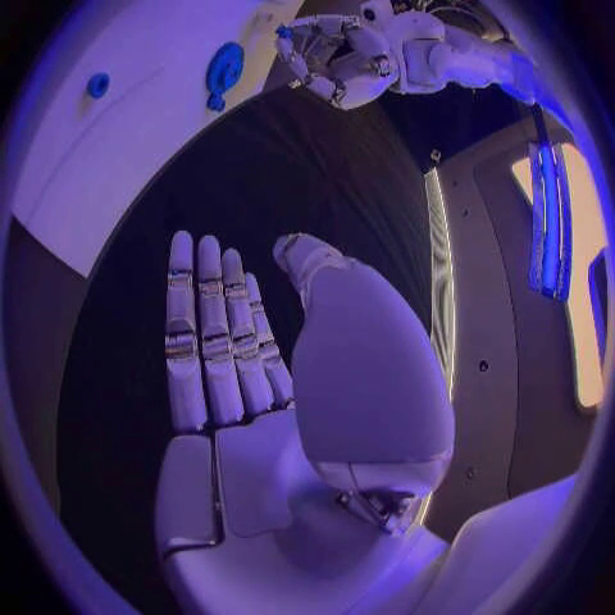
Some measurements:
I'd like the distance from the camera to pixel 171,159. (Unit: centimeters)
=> Depth: 15.2 centimeters.
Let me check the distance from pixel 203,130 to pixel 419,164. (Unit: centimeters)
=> It comes to 289.9 centimeters.
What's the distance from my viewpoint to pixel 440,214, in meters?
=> Maybe 1.682 meters.
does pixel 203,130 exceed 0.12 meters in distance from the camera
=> yes
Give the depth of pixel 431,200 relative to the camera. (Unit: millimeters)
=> Roughly 1793 millimeters.
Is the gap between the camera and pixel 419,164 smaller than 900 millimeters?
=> no
